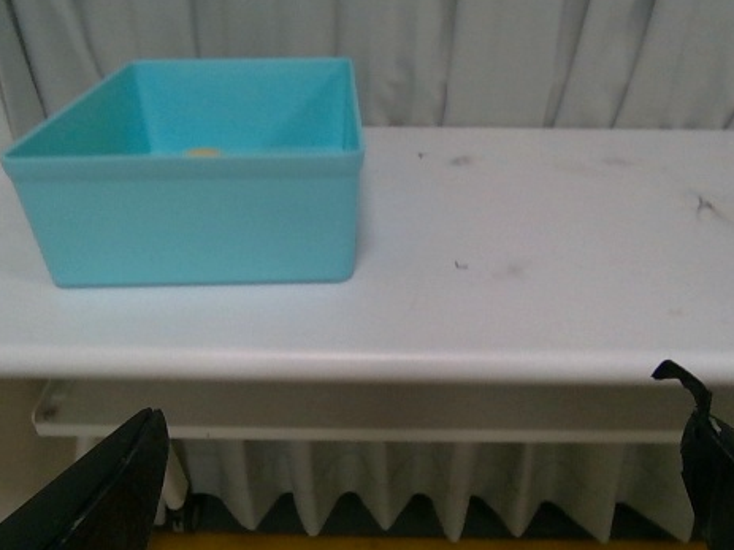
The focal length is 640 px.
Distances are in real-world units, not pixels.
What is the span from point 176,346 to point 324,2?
0.442 meters

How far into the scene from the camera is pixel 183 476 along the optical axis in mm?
961

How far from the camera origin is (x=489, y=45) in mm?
693

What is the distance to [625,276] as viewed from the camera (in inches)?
19.70

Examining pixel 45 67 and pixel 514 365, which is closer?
pixel 514 365

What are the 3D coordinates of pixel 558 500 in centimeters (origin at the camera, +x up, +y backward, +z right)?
(-34.4, -96.5, 29.3)

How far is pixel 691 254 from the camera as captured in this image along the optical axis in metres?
0.532

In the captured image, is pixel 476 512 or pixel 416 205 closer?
pixel 416 205

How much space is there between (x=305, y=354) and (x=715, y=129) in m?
0.608

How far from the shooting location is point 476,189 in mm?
625

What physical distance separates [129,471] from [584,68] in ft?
2.443

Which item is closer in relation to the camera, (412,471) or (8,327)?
(8,327)

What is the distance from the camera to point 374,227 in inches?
21.82

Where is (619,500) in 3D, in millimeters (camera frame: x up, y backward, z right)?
(-339, -952, 380)

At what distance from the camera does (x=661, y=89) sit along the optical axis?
725 mm

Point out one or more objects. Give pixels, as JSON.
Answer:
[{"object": "toy", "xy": [206, 152]}]

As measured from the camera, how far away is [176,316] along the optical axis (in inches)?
17.46

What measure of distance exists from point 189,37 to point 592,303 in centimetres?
51.6
